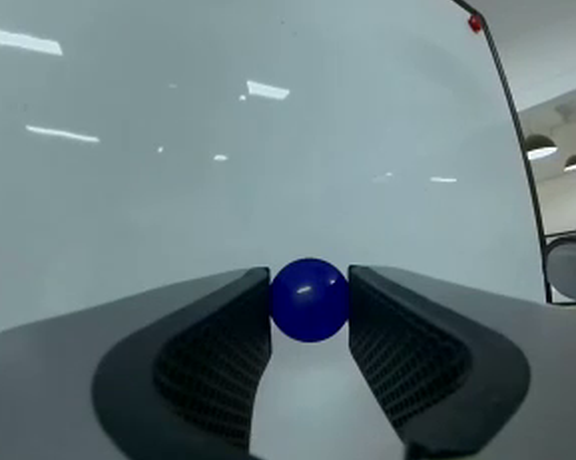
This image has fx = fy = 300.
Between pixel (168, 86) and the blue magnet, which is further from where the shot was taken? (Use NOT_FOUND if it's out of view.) Pixel (168, 86)
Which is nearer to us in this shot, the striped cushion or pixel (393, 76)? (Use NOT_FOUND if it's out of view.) NOT_FOUND
